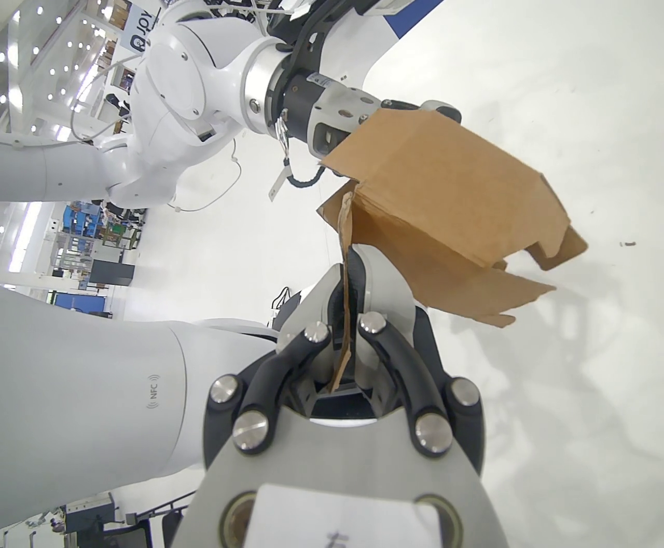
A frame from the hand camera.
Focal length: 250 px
Between the spot at (x=548, y=380) and the brown corrugated cardboard carton @ (x=445, y=182), the object deeper in the scene is the spot at (x=548, y=380).
Between the spot at (x=281, y=495) and the spot at (x=516, y=518), the object deeper in the scene is the spot at (x=516, y=518).
Between the spot at (x=464, y=345) and the spot at (x=507, y=168), the object deeper in the scene is the spot at (x=464, y=345).
Between the spot at (x=453, y=401) and the spot at (x=111, y=333), the object deeper in the scene is the spot at (x=111, y=333).
distance from the brown corrugated cardboard carton @ (x=445, y=182) to the spot at (x=507, y=168) is roughly 3.9 centimeters
